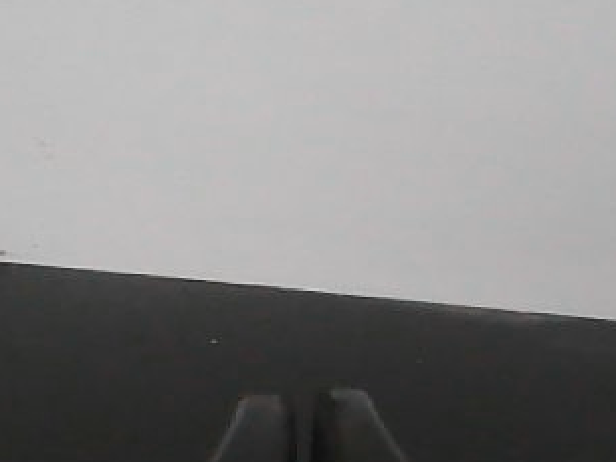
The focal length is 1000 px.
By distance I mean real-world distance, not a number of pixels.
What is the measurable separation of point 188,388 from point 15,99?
0.33m

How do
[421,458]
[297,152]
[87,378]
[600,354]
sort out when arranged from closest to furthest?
[421,458]
[87,378]
[600,354]
[297,152]

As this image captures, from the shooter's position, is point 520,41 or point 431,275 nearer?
point 520,41

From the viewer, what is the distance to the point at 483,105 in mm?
822

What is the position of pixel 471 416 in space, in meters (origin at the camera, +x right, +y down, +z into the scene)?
(0.111, 0.126, 0.682)

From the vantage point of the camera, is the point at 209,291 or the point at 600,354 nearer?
the point at 600,354

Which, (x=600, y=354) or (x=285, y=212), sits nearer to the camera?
(x=600, y=354)

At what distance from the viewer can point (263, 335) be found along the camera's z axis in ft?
2.57

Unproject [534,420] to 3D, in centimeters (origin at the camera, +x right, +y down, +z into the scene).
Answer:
(15.3, 12.9, 68.2)

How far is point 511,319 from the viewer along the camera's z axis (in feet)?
2.78

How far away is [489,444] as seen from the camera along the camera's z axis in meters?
0.65

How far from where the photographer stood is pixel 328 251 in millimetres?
876

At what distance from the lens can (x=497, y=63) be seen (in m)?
0.81

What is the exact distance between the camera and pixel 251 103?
33.07 inches

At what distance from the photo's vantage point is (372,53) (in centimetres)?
81.6

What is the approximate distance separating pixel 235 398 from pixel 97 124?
30.0 centimetres

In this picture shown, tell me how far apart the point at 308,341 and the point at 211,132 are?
0.672 ft

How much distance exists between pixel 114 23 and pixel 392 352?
0.35 m

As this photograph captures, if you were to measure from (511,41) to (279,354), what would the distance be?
1.022 feet

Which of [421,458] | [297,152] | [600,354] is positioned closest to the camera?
[421,458]

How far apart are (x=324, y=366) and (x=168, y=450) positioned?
6.33 inches

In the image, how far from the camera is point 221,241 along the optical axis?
0.88m

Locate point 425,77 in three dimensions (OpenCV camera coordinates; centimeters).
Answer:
(9.6, -12.7, 81.9)
